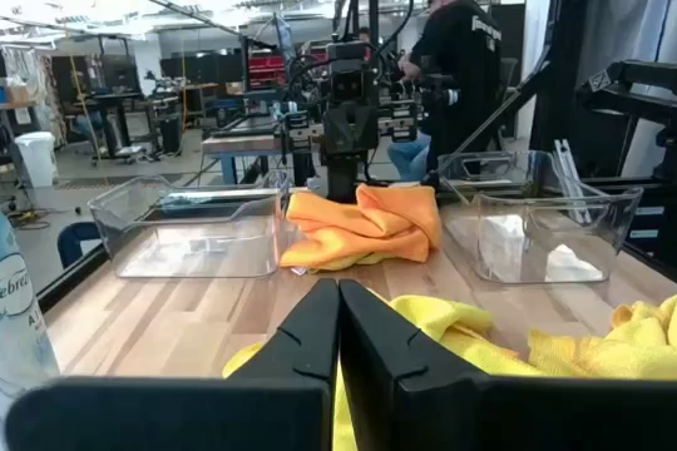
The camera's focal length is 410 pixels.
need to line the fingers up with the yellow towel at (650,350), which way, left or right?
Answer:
Should be right.
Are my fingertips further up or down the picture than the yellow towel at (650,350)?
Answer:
The fingertips are further up in the picture.
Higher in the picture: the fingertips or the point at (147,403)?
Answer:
The fingertips are higher in the picture.
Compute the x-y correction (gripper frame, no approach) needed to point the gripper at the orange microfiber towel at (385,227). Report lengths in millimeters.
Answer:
Go 93mm right and 120mm down.
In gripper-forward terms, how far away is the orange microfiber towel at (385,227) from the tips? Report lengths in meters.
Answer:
About 0.393m.
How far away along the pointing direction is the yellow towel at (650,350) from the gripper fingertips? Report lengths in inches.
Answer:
5.2in from the fingertips.
